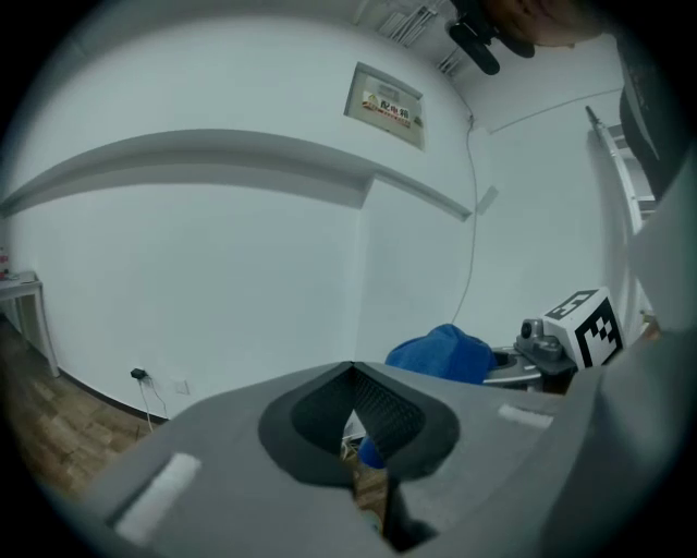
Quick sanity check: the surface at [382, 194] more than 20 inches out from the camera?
yes

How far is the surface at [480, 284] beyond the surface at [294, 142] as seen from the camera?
about 13 inches

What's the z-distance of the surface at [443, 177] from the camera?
about 30 inches

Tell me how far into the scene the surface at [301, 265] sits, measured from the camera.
about 27 inches

